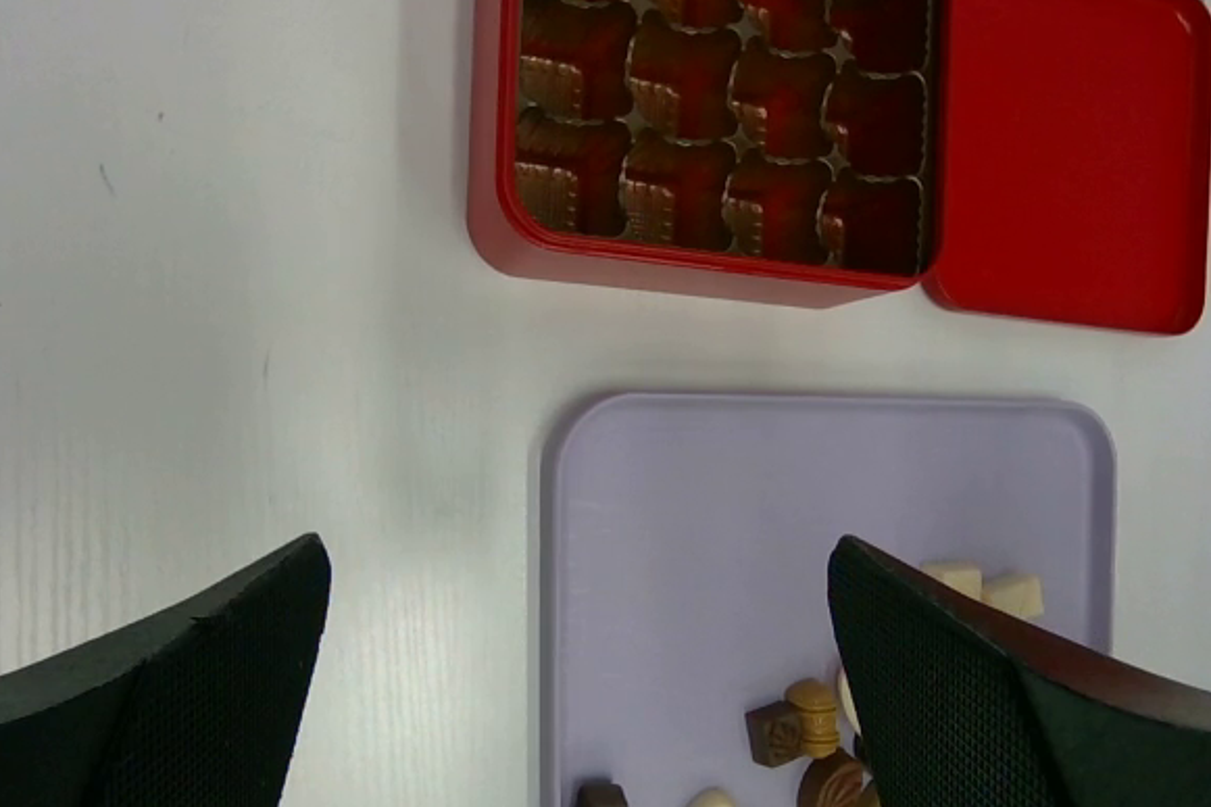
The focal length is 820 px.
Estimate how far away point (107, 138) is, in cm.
27.8
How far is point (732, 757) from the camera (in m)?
0.364
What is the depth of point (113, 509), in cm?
28.2
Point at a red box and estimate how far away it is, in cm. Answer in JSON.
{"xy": [1064, 180], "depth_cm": 42.0}
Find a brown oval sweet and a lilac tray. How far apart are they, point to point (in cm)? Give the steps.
Brown oval sweet: pixel (832, 780), depth ≈ 36.6 cm
Lilac tray: pixel (699, 509), depth ≈ 35.5 cm
Offset across the image ≈ 13.7 cm
Depth offset = 36.6 - 35.5 = 1.1 cm
Distance = sqrt(offset across the image^2 + depth offset^2) = sqrt(13.7^2 + 1.1^2) = 13.7 cm
